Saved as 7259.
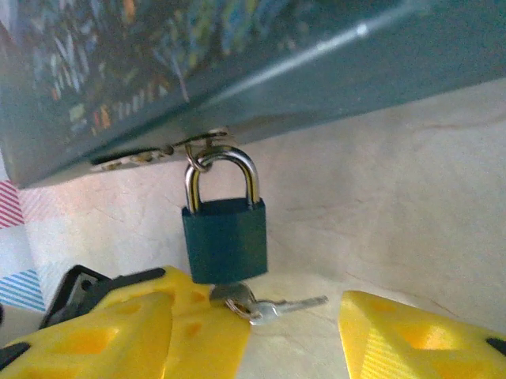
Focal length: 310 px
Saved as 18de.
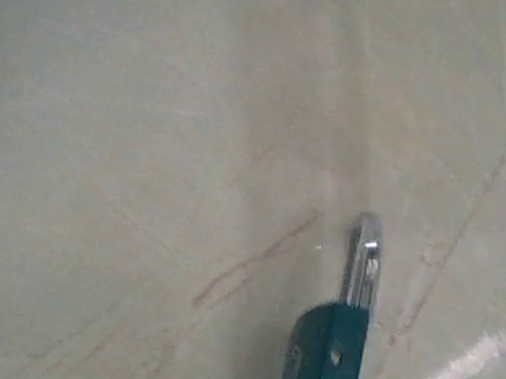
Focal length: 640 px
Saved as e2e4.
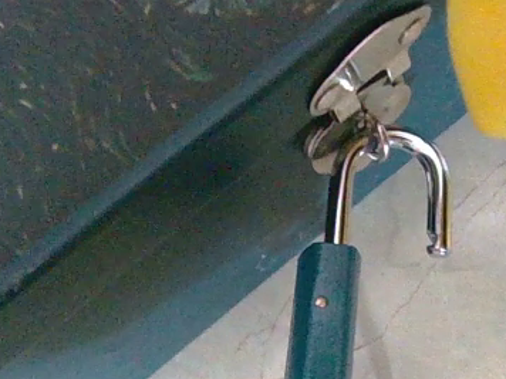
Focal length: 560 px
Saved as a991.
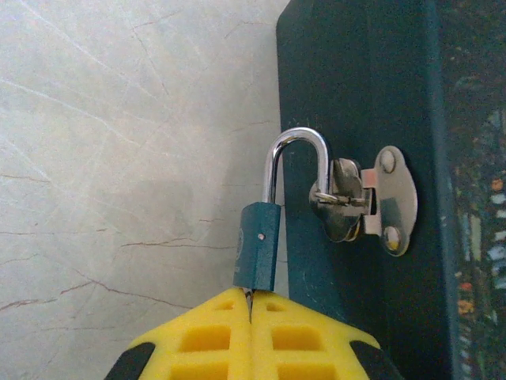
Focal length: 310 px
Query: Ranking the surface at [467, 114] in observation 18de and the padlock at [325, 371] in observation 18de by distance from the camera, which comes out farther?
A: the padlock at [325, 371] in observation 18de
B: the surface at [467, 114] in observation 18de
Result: B
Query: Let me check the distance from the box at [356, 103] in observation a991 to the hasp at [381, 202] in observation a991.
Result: 2.6 centimeters
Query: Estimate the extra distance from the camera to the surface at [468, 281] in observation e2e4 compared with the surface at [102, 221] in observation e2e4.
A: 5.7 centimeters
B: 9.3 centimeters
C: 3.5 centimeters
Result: A
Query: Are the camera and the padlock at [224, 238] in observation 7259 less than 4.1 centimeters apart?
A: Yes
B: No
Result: B
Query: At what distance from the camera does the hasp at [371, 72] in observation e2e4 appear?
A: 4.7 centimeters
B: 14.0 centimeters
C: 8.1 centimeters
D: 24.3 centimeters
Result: C
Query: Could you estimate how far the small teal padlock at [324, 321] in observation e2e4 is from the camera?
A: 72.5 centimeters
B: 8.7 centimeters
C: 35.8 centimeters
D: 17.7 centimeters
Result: B
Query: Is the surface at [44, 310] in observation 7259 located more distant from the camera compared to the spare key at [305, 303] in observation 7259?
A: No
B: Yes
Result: B
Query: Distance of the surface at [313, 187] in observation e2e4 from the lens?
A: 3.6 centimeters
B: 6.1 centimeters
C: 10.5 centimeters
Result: C
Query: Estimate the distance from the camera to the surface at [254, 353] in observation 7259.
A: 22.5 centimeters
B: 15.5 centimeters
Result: B
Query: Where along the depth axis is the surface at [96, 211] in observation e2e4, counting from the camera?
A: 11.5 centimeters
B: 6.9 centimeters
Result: B
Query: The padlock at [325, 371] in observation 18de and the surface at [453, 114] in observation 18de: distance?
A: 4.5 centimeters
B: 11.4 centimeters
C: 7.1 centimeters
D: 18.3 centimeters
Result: C
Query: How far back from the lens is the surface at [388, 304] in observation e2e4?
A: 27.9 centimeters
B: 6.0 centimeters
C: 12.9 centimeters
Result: C
